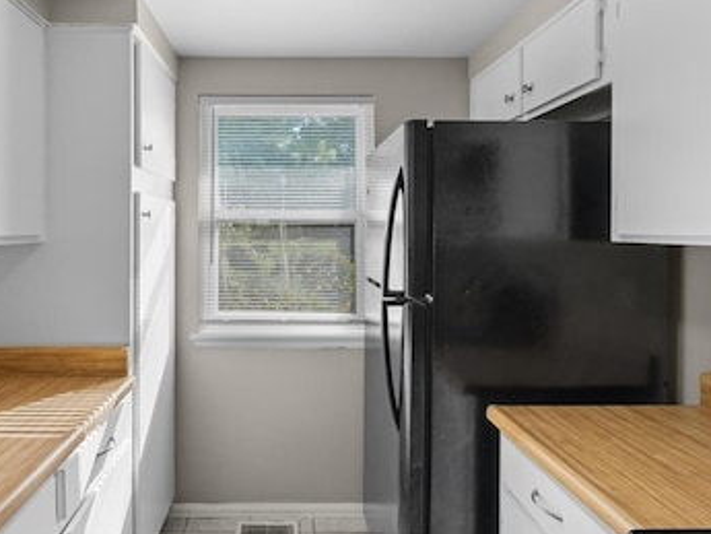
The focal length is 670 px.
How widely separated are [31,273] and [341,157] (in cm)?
169

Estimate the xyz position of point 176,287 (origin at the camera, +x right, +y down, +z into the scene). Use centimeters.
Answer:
(-91, 10, 334)

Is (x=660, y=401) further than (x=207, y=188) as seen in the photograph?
No

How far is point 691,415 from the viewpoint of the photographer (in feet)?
6.27

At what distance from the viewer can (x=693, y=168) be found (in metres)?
1.54

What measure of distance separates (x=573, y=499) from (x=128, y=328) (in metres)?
1.60

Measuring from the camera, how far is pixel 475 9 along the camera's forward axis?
274 centimetres

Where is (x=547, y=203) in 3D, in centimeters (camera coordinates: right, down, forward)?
(56, -19, 206)

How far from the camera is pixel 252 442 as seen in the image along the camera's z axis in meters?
3.40

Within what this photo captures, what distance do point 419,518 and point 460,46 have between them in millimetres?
2179

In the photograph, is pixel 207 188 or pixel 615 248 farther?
pixel 207 188

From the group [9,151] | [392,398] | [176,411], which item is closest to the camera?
[9,151]

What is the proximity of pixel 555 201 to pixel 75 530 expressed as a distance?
161 centimetres

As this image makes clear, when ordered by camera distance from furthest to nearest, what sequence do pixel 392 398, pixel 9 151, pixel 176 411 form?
1. pixel 176 411
2. pixel 392 398
3. pixel 9 151

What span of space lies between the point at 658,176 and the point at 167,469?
244cm

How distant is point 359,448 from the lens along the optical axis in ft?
11.3

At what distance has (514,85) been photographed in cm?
275

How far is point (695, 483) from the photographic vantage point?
4.62 feet

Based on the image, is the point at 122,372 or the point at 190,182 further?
the point at 190,182

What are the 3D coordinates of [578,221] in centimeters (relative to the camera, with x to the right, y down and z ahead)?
(65, -14, 208)

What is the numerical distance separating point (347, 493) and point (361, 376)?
0.59 meters

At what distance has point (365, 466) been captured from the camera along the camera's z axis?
3152 millimetres

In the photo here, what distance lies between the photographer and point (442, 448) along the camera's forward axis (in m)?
2.12
